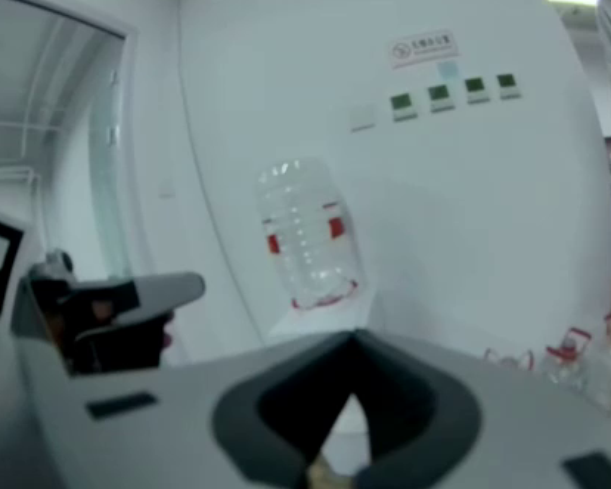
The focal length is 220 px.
the spot at x=443, y=89 z distance from camera: 22.2 inches
which nearer the spot at x=264, y=115 or the spot at x=279, y=237: The spot at x=279, y=237
Euclidean distance the spot at x=217, y=107 to the spot at x=210, y=138: 6.0 inches
direct distance the spot at x=279, y=237–the spot at x=264, y=115: 22.4 inches
viewer distance to the spot at x=213, y=253: 42.8 inches
far object the spot at x=217, y=107 vs the spot at x=347, y=28: The spot at x=217, y=107
the spot at x=210, y=138 camera range: 39.0 inches
